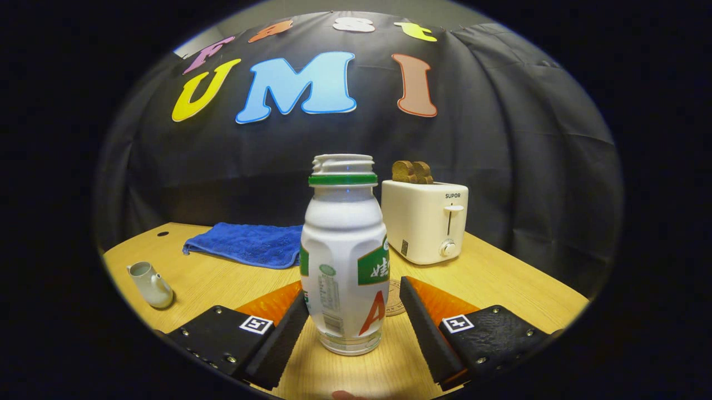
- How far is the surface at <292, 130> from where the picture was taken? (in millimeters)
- 387 millimeters
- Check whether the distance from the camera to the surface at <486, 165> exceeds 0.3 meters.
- yes
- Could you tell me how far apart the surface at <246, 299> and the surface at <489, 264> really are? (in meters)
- 0.430 meters
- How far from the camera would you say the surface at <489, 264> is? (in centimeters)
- 26.0 centimeters
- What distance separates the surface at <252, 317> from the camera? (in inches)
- 2.6 inches
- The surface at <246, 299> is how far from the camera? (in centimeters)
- 18.5 centimeters
